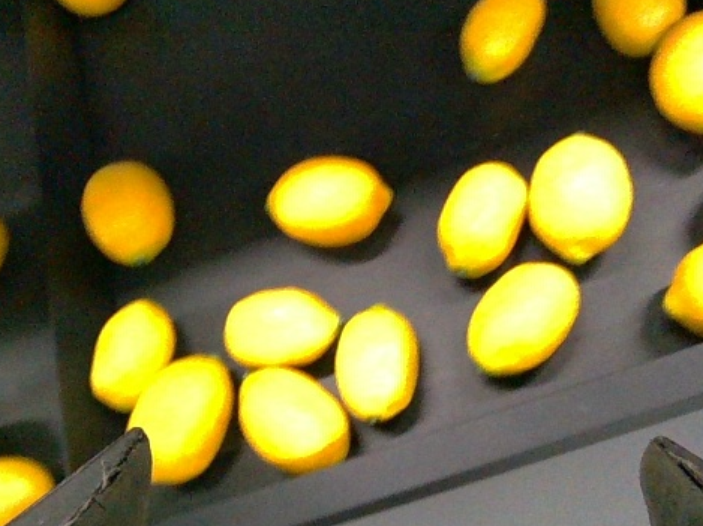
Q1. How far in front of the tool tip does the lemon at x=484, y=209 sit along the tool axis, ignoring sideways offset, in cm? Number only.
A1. 29.5

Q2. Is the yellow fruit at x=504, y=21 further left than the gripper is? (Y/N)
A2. N

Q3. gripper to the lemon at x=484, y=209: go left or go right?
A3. right

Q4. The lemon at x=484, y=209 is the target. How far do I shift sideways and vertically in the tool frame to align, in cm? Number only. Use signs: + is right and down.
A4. 8.0, 6.1

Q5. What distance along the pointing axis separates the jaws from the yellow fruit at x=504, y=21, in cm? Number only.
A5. 42.1

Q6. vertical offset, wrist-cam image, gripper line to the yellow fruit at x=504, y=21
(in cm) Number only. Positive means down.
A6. -4.1

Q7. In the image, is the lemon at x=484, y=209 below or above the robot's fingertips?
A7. above

